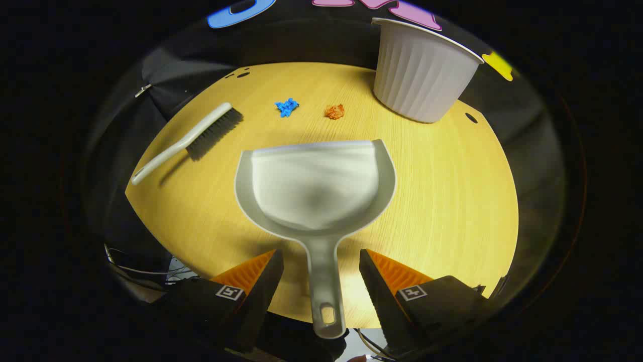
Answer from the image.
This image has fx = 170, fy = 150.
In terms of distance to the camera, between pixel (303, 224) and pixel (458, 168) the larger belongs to pixel (458, 168).
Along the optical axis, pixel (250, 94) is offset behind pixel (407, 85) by 6 inches.
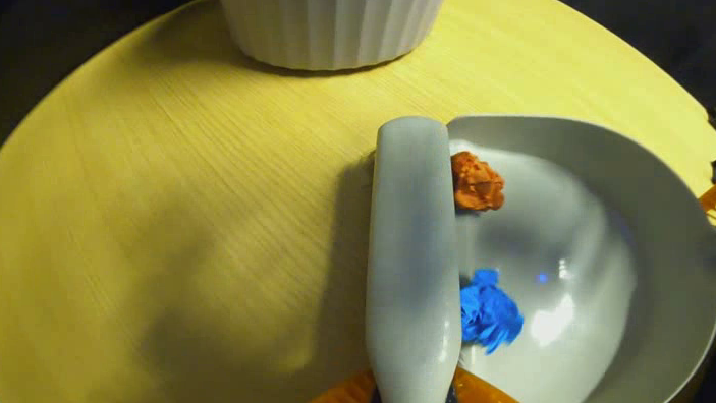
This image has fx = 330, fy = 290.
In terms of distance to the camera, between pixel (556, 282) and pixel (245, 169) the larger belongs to pixel (245, 169).
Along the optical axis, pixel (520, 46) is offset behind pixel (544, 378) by 5 inches.
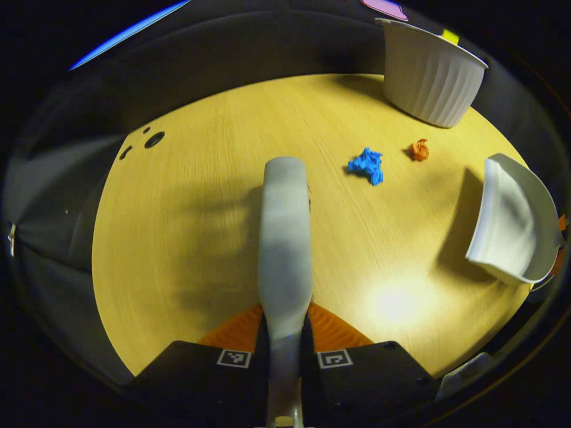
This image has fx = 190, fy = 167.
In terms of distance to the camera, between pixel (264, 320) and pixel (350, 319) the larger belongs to pixel (350, 319).
